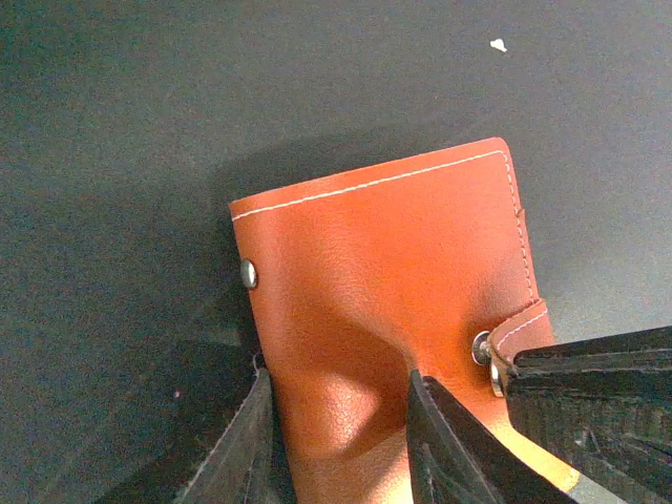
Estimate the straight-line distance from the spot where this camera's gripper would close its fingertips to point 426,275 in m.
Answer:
0.04

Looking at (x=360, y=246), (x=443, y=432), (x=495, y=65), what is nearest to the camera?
(x=443, y=432)

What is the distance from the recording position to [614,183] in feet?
0.49

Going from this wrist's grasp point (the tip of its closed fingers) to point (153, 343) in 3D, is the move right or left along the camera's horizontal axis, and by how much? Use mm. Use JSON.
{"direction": "left", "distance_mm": 39}

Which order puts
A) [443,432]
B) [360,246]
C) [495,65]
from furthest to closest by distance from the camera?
[495,65] → [360,246] → [443,432]

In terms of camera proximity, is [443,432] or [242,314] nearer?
[443,432]

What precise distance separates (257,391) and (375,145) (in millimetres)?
67

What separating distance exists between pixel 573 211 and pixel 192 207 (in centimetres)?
12.4

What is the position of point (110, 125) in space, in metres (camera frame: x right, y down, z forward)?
(-0.046, -0.026, 0.083)

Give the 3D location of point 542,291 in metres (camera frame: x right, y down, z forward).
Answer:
(0.067, 0.012, 0.134)

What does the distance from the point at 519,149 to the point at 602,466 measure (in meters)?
0.09

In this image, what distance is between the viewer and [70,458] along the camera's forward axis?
8.0cm

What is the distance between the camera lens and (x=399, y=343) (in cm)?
9.5

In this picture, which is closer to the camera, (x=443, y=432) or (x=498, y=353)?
(x=443, y=432)

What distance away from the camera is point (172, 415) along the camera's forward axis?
8.8 cm

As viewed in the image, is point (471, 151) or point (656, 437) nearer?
point (656, 437)

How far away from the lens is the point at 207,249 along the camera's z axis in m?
0.09

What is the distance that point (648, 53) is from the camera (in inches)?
6.22

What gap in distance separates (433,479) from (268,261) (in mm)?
52

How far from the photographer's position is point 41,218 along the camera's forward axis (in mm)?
78

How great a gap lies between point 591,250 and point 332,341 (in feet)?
0.36

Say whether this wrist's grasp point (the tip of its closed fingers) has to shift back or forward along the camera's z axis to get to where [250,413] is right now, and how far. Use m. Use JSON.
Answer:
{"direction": "back", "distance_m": 0.022}

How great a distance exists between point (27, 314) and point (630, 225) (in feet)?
0.61

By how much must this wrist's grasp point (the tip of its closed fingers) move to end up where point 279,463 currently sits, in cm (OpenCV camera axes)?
(-1.4, 1.7, 0.2)

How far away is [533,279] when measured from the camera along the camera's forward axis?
0.11 metres

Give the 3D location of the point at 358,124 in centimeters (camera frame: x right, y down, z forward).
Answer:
(0.6, -3.4, 10.6)

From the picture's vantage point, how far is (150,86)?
0.281 ft
